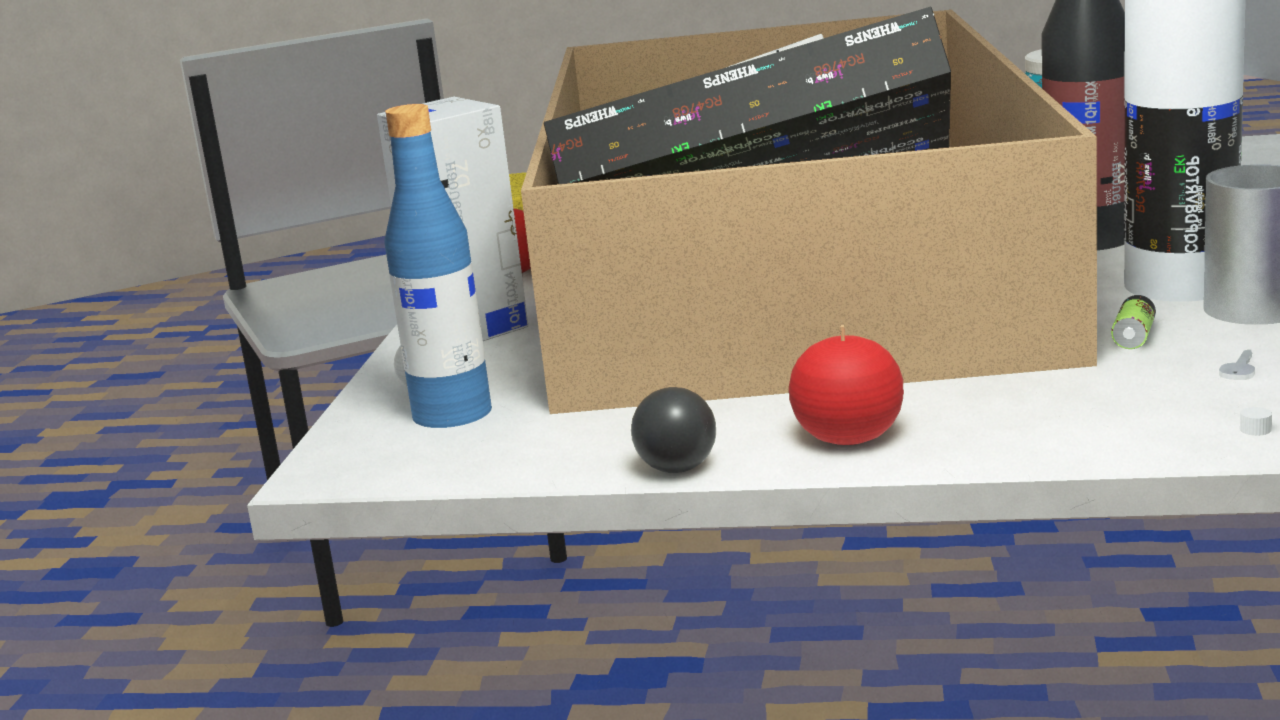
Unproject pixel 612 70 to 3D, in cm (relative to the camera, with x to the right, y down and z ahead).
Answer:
(-2.9, -30.2, 171.3)

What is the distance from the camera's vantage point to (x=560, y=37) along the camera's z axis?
189.61 inches

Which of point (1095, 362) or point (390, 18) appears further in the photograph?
point (390, 18)

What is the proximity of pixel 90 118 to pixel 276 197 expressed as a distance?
1865 millimetres

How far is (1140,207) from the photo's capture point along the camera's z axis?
4.251ft

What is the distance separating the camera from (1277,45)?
5.473 m

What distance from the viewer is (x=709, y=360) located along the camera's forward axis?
1192 mm

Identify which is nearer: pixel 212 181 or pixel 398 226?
pixel 398 226

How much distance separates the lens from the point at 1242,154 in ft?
5.565

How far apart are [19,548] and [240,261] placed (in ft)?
2.357

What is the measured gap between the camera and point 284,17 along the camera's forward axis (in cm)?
448.8

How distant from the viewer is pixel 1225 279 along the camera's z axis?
1238 millimetres

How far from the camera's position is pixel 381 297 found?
2.629 metres

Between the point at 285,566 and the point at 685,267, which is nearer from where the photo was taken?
the point at 685,267

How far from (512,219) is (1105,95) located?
515 millimetres

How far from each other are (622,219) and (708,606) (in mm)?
1448

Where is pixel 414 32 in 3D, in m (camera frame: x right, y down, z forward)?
(-0.379, -0.551, 2.760)
